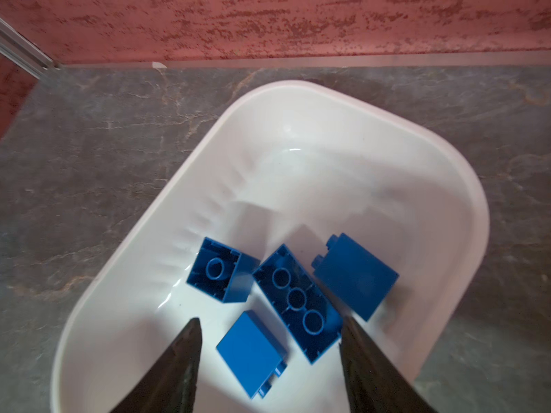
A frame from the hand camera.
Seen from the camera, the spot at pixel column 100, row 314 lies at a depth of 15.9 centimeters.
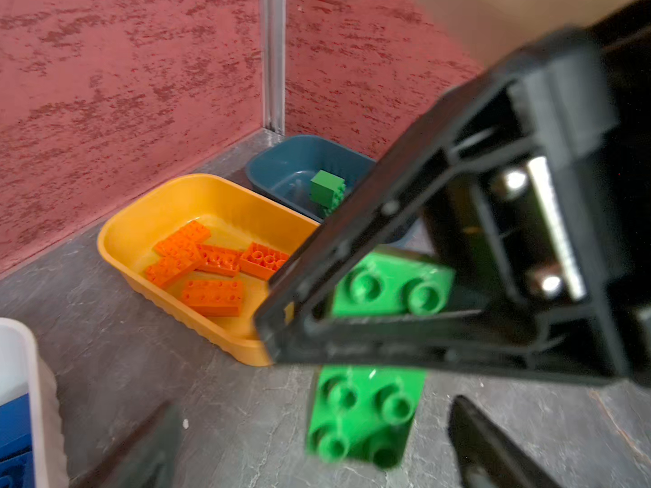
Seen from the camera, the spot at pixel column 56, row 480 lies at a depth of 20.0 centimeters.
